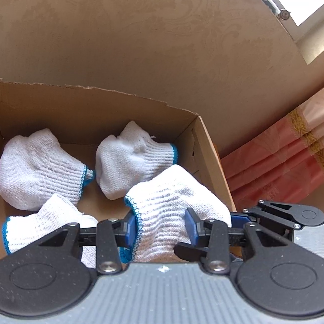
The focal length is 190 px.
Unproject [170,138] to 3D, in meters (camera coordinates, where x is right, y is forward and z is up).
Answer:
(0.013, 0.307, 0.039)

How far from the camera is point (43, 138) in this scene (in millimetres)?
186

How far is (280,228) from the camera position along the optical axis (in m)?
0.146

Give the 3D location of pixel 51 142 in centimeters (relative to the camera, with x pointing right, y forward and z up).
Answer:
(-13.2, 19.3, 2.5)

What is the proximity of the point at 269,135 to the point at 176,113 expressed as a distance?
0.603 m

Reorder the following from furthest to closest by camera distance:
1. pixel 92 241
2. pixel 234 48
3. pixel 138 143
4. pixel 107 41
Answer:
pixel 234 48 > pixel 107 41 > pixel 138 143 > pixel 92 241

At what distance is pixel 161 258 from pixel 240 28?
492 millimetres

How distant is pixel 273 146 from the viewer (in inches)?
26.58

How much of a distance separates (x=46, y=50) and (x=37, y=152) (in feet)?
0.959

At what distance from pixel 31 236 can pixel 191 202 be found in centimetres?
15.7

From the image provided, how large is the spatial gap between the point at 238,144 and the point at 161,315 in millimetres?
907

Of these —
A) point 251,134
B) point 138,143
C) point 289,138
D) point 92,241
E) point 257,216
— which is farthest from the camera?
point 251,134

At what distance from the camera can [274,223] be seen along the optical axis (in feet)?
0.501

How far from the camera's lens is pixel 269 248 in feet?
0.202

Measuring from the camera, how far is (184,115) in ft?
0.878

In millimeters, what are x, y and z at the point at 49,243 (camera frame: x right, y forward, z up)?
(-58, 75, -41)

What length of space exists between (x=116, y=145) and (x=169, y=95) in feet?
1.145

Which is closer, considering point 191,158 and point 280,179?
point 191,158

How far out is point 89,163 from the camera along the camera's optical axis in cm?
25.9

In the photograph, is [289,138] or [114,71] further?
[289,138]

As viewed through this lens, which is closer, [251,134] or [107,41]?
[107,41]

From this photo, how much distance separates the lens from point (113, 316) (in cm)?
3.7

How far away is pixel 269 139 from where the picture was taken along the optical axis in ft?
2.251
